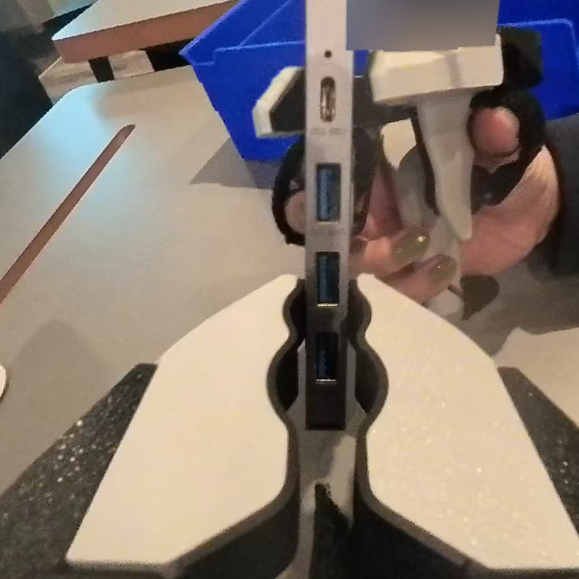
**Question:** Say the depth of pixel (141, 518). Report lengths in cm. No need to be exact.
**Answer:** 7 centimetres

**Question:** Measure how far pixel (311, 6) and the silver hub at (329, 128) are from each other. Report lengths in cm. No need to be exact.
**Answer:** 2 centimetres

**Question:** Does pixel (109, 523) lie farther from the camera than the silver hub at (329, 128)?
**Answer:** nope

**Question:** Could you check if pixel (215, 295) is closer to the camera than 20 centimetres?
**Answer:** nope

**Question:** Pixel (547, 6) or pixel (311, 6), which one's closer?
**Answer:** pixel (311, 6)

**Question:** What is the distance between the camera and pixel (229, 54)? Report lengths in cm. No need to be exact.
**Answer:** 40 centimetres

